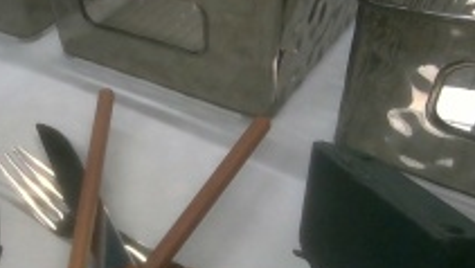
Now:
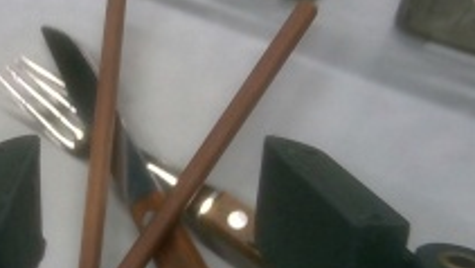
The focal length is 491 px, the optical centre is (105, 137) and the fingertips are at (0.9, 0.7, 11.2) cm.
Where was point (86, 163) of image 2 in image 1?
[69, 241]
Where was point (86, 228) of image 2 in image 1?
out of view
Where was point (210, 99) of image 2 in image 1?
[180, 194]
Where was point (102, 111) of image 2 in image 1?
[87, 195]
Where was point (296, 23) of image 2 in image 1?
[253, 133]
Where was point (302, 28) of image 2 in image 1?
[258, 137]
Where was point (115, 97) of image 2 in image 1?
[99, 186]
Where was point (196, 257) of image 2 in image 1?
out of view
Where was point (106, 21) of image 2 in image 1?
[95, 123]
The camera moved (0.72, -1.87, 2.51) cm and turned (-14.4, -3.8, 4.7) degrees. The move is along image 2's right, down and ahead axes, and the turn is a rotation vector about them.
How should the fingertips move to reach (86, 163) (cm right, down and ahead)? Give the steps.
In image 1: (69, 241)
Lens distortion: small
Without the rotation = (69, 241) rotated by (14.4, 3.8, -4.7) degrees = (106, 117)
Shift in y = 117 - 163 = -46 px
Pixels from centre = 117 - 137 = -20 px
Depth = (focal length × move down - pixels from centre × move ahead) / shift = (491 × (-1.87) - (-20) × 2.51) / (-46) = (-918.17 - (-50.2)) / (-46) = -867.97 / (-46) = 18.9 cm
Right of the camera = (x - centre x) × depth / focal length = (86 - 105) × 18.9 / 491 = -0.7 cm
Down from the camera = (y - centre y) × depth / focal length = (163 - 137) × 18.9 / 491 = 1.0 cm
Offset = (right, down, depth) - fingertips = (-0.7, 1.0, 18.9) - (0.9, 0.7, 11.2) = (-1.6, 0.3, 7.7) cm
Would the fingertips close on that exact spot? no
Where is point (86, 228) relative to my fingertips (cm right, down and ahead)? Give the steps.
In image 1: out of view, so can't triangulate
Depth by eye ≈ 16.3 cm
Right of the camera = (x - centre x) × depth / focal length = (86 - 105) × 16.3 / 491 = -0.6 cm
Down from the camera = (y - centre y) × depth / focal length = (228 - 137) × 16.3 / 491 = 3.0 cm
Offset = (right, down, depth) - fingertips = (-0.6, 3.0, 16.3) - (0.9, 0.7, 11.2) = (-1.5, 2.3, 5.1) cm
Would the fingertips close on that exact spot? no
